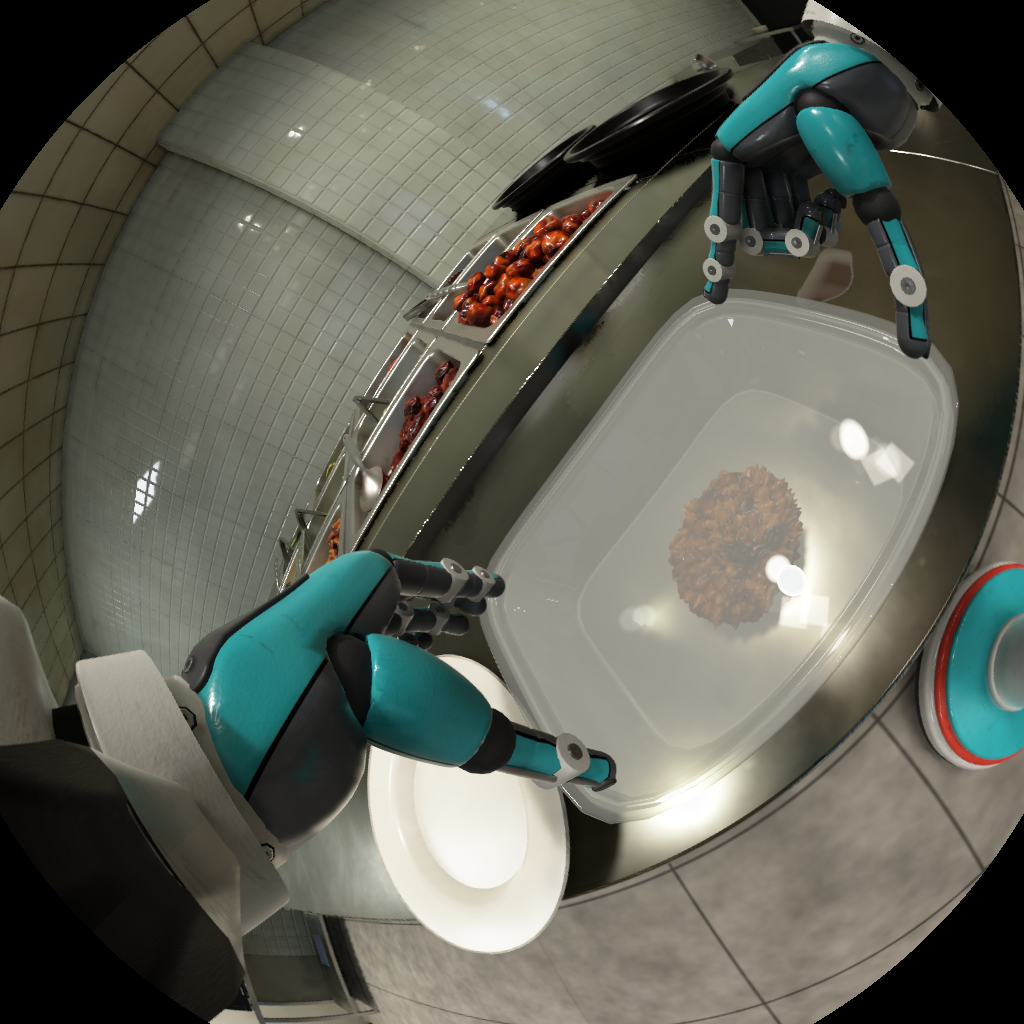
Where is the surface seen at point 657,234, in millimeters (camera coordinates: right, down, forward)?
(128, -245, 231)

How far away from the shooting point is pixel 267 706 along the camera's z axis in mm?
34

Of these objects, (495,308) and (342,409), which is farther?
(342,409)

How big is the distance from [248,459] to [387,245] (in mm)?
1379

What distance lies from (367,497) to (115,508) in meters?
2.529

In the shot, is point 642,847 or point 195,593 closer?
point 642,847

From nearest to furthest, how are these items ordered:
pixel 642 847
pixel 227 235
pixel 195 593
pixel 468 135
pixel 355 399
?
pixel 642 847 → pixel 355 399 → pixel 227 235 → pixel 468 135 → pixel 195 593

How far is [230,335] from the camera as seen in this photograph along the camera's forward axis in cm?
128.5

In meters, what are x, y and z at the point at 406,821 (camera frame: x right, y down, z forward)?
(-0.073, 0.214, 0.175)

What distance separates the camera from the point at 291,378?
5.107 feet

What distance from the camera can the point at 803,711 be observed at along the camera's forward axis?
7.9 centimetres

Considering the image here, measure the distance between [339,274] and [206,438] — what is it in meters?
1.168

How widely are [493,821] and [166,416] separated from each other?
2370 millimetres

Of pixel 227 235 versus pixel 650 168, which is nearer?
pixel 650 168

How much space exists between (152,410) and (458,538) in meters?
2.292

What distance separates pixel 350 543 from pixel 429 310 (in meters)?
0.858

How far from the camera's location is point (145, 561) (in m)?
1.581

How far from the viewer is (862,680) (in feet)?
0.219

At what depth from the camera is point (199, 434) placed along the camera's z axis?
4.759 ft

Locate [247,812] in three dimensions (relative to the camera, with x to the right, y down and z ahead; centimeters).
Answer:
(-3.1, 3.6, 2.3)

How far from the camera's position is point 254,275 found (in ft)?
3.886

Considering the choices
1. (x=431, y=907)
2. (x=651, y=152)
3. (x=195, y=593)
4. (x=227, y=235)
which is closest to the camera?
(x=431, y=907)

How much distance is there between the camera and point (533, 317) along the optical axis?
0.319m
